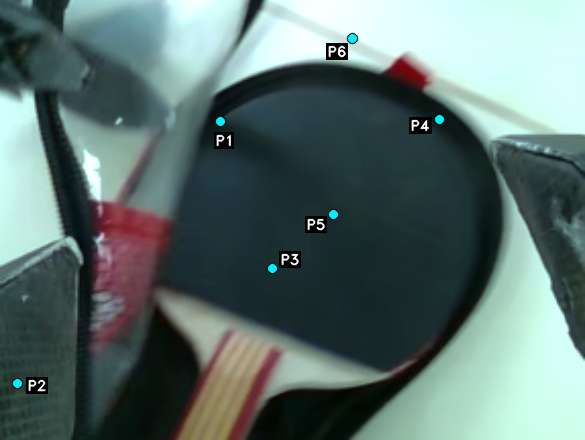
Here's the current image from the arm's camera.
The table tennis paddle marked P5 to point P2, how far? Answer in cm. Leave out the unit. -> 25.0
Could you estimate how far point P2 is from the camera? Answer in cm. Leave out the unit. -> 7.7
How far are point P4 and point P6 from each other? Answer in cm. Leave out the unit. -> 7.7
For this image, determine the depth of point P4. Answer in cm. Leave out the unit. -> 36.2
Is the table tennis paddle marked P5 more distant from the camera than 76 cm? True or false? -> false
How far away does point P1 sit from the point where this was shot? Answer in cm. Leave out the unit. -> 33.7
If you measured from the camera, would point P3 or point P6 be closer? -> point P3
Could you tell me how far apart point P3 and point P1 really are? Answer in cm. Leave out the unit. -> 8.9
